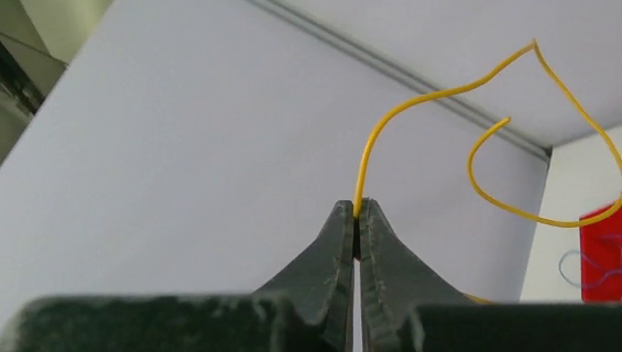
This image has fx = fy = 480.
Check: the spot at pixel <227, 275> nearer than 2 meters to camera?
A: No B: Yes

B

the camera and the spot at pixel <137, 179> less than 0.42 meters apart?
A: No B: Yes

A

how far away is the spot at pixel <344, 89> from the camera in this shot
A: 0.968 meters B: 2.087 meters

A

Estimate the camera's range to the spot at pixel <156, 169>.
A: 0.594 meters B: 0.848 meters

B

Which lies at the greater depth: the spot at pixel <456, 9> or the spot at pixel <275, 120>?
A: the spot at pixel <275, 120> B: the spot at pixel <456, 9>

A

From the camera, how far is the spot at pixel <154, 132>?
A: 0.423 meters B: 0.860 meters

B

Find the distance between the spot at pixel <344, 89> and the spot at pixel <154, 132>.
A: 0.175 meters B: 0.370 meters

B

